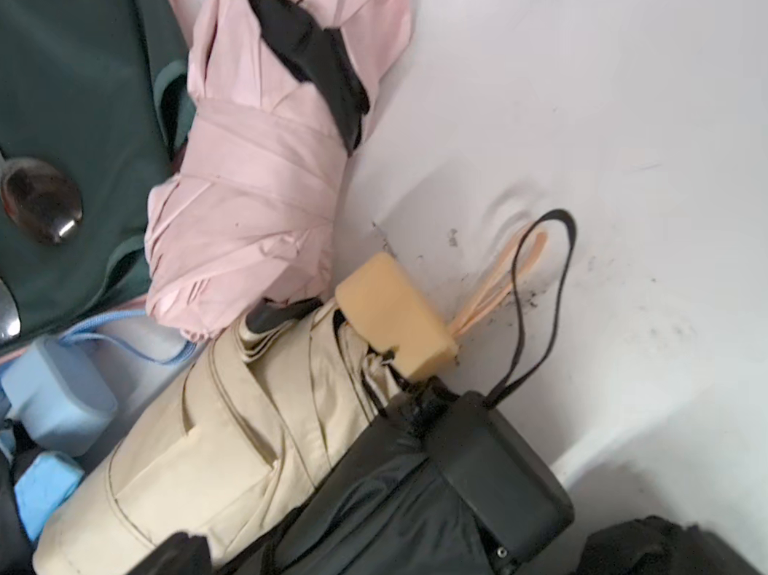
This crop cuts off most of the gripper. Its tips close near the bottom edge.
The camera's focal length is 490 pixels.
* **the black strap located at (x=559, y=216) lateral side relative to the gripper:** right
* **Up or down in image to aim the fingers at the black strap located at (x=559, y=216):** up
